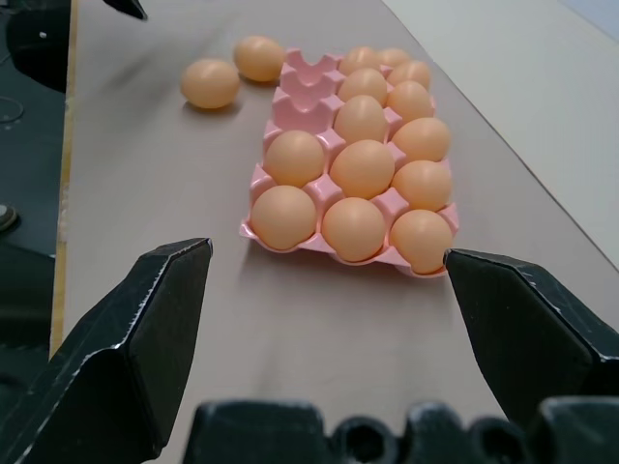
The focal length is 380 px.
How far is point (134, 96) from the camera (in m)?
0.326
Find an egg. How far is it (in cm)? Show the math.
Position in the image: (353, 222)
Edge pixels: (335, 204), (375, 253)
Size in the image = √((375 − 335)² + (253 − 204)²) = 63 px
True size ≈ 3.7 cm
Depth = focal length × true size ÷ size in the image = 380 × 3.7 ÷ 63 = 22.3 cm
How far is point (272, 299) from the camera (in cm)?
22.6
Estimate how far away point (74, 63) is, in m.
0.343
